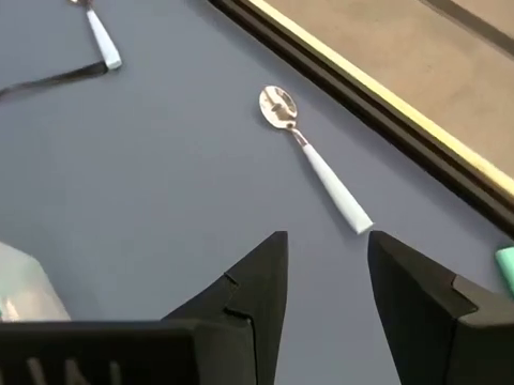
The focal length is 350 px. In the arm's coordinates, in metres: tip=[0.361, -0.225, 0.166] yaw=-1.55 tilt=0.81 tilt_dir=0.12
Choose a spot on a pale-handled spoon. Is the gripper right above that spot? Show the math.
Pale-handled spoon: at (315, 165)
Where the gripper would land: (339, 313)
Gap right in the picture ≈ -0.016 m
Gap up in the picture ≈ 0.116 m
Picture right, in the arm's axes = (cos(yaw), sin(yaw)) = (cos(-1.55), sin(-1.55)) = (0.021, -1.000)
Picture up, in the arm's axes = (-sin(yaw), cos(yaw)) = (1.000, 0.021)
Move = gap right × picture right + gap up × picture up = -0.016 × (0.021, -1.000) + 0.116 × (1.000, 0.021) = (0.116, 0.018) m
Goal = tip + move = (0.361, -0.225) + (0.116, 0.018) = (0.477, -0.207) m
Length of the move = √(0.116² + 0.018²) = 0.117 m
Lined up (within 0.02 m)? 0.117 ≥ 0.02, so no
